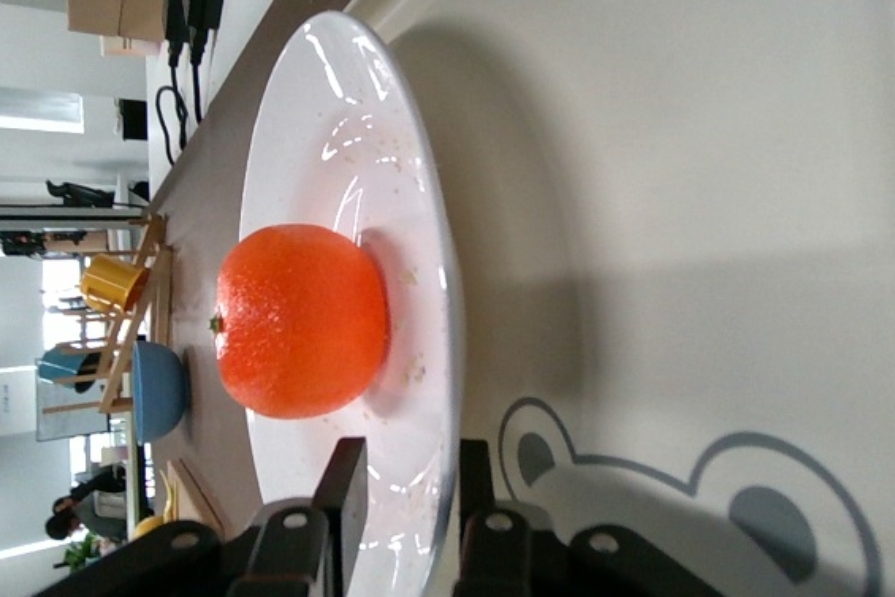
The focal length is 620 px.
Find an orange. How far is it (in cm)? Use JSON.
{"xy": [300, 323], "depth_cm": 21.0}
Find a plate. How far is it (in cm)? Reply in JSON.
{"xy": [339, 149], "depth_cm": 25.4}
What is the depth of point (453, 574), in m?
0.206
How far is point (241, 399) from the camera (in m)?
0.225
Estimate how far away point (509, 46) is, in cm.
17.4
